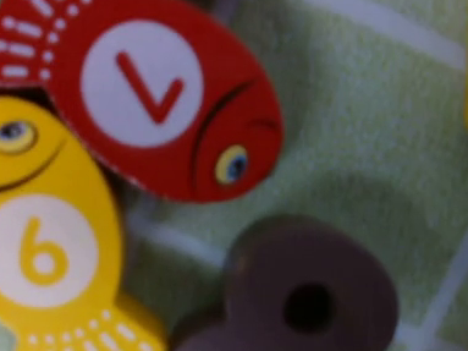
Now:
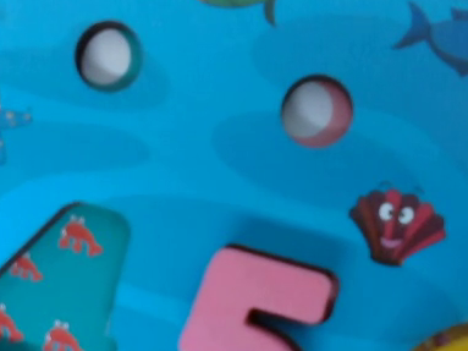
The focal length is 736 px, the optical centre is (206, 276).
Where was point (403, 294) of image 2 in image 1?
out of view
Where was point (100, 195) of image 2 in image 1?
out of view
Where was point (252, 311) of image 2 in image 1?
out of view
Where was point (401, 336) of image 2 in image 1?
out of view
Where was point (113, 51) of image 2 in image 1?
out of view
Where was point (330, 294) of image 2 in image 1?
out of view
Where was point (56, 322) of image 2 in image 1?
out of view
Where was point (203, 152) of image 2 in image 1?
out of view
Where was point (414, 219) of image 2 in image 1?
out of view
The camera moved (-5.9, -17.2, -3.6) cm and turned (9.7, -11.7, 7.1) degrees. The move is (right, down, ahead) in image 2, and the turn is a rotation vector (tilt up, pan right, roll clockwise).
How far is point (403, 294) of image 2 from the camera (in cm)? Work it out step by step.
Same point in image 1: out of view, so can't triangulate
Estimated depth ≈ 13.2 cm
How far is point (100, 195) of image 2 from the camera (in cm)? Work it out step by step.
Same point in image 1: out of view, so can't triangulate
Estimated depth ≈ 13.7 cm
